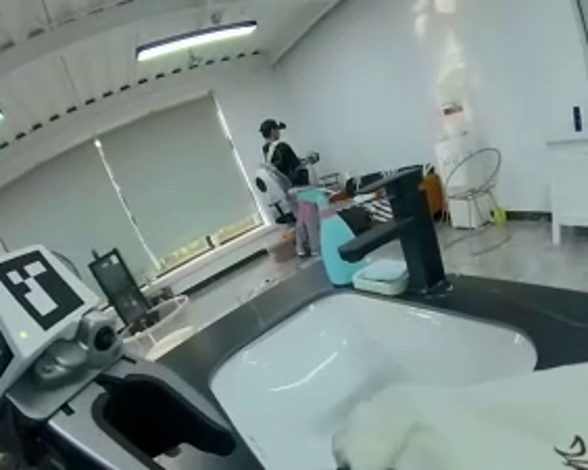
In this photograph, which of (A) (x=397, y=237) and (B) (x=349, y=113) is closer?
(A) (x=397, y=237)

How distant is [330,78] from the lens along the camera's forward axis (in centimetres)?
405.9

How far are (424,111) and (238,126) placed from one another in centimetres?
281.9

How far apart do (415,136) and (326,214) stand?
3057mm

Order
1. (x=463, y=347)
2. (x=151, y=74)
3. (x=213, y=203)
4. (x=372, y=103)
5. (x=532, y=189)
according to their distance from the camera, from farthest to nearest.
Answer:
(x=213, y=203) > (x=151, y=74) > (x=372, y=103) > (x=532, y=189) > (x=463, y=347)

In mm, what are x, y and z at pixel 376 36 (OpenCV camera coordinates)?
(760, -2139, 3190)

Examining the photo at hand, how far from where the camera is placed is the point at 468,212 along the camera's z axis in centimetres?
257.4

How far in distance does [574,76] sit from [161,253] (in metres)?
4.951

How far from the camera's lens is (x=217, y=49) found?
4.235 meters

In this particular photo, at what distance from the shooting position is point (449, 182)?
2659 millimetres

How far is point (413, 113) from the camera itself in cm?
314.4

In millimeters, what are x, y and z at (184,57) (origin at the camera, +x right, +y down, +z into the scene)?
(-1451, -2304, 4084)

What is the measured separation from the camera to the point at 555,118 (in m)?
1.917

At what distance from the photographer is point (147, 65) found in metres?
3.828

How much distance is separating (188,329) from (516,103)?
10.422 ft

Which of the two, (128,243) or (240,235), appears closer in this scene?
(128,243)

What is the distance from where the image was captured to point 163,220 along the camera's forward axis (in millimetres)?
4560

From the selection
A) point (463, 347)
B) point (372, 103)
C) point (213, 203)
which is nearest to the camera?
point (463, 347)

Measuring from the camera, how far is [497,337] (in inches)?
11.63

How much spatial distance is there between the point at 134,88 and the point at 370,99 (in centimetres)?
308.5

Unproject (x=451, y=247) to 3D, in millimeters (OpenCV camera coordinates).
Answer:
(1305, 60, 2452)

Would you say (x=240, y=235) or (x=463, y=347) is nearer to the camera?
(x=463, y=347)

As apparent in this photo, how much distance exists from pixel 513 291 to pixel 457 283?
93mm
